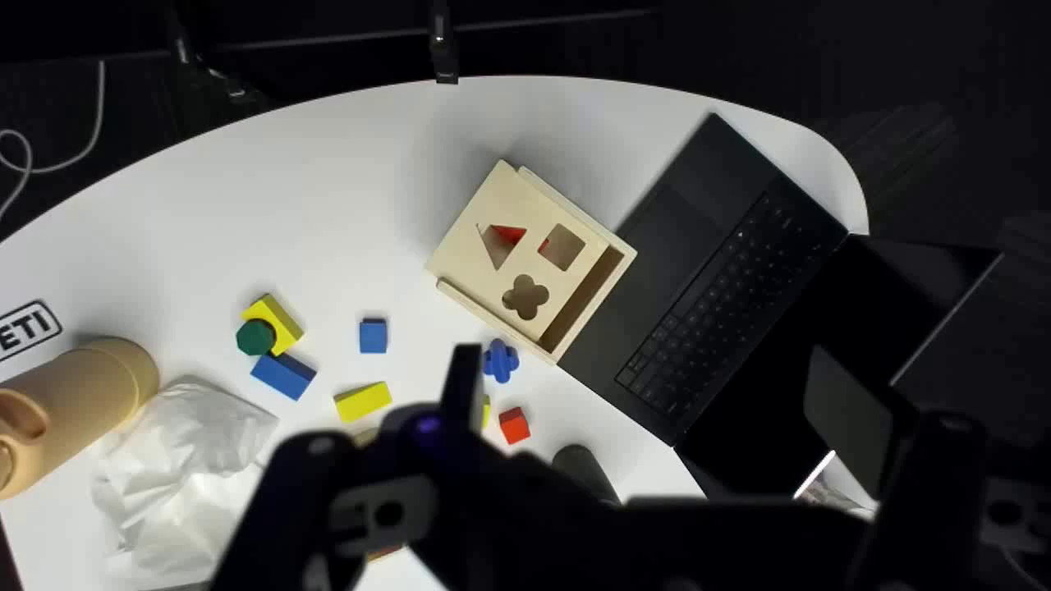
Q: What length does the keyboard located at (735, 300) have?
[A] 18.9 cm
[B] 31.6 cm
[C] 52.9 cm
A: B
Q: Camera-to-keyboard located at (735, 300) range?
[A] 36.1 cm
[B] 73.8 cm
A: B
